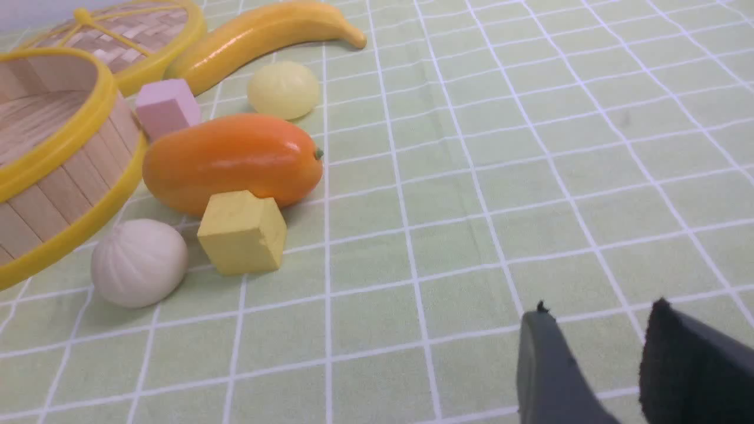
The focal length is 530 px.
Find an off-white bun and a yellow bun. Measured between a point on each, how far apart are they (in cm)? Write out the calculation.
Off-white bun: pixel (139, 262), depth ≈ 29.7 cm
Yellow bun: pixel (284, 90), depth ≈ 42.4 cm
Gap in the image plane ≈ 13.9 cm
Depth gap = 42.4 - 29.7 = 12.7 cm
Distance = sqrt(gap in the image plane^2 + depth gap^2) = sqrt(13.9^2 + 12.7^2) = 18.8 cm
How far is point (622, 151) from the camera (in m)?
0.341
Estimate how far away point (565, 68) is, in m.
0.415
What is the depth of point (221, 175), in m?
0.326
